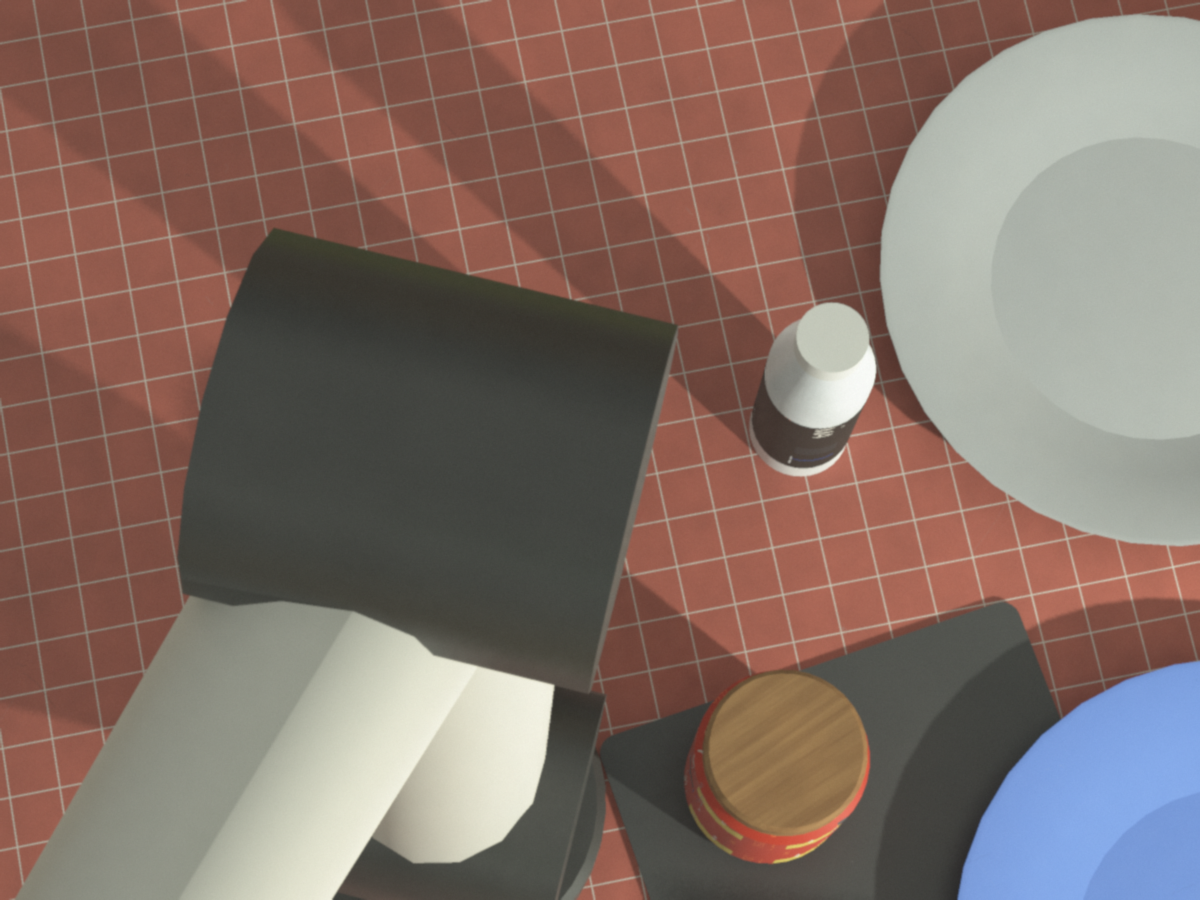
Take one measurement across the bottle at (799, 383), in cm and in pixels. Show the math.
True span: about 4.5 cm
Edges: (764, 369), (862, 408)
Span in the image = sqrt((862 - 764)^2 + (408 - 369)^2) = 105 px
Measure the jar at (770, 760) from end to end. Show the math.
True span: about 7.4 cm
Edges: (713, 703), (837, 827)
Span in the image = sqrt((837 - 713)^2 + (827 - 703)^2) = 175 px
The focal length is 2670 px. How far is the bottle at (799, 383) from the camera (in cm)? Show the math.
Depth = focal length * true span / span in the image = 2670 * 4.5 / 105 = 114.4 cm
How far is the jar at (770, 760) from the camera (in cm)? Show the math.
Depth = focal length * true span / span in the image = 2670 * 7.4 / 175 = 112.9 cm
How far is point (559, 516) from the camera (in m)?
0.69
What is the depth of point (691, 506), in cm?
122.8
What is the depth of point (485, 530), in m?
0.69
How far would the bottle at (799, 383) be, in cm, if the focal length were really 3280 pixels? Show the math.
Depth = focal length * true span / span in the image = 3280 * 4.5 / 105 = 140.6 cm
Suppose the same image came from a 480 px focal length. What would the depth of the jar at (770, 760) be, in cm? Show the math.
Depth = focal length * true span / span in the image = 480 * 7.4 / 175 = 20.3 cm
